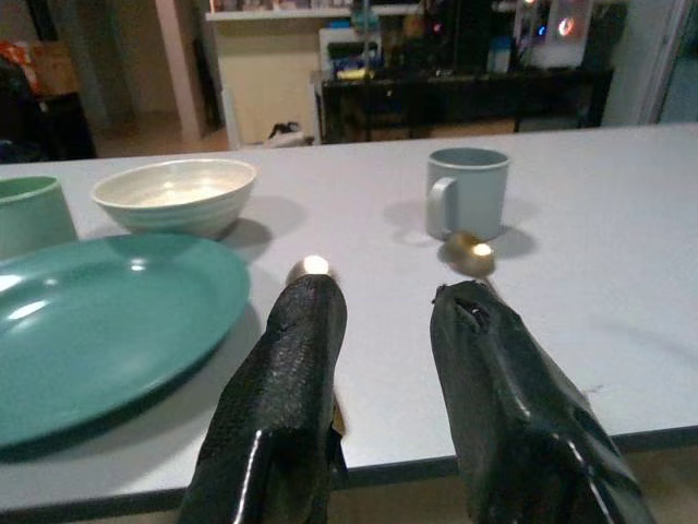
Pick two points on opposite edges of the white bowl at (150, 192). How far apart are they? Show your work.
Real size ≈ 15.7 cm
Opposite edges: (93, 187), (245, 201)
Apparent size = √((245 - 93)² + (201 - 187)²) = 153 px
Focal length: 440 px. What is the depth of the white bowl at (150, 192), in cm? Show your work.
Distance = focal length × real size / apparent size = 440 × 15.7 / 153 = 45.2 cm
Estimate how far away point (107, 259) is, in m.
0.37
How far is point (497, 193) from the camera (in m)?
0.41
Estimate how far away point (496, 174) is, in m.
0.40
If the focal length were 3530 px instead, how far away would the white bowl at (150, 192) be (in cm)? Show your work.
Distance = focal length × real size / apparent size = 3530 × 15.7 / 153 = 362.2 cm
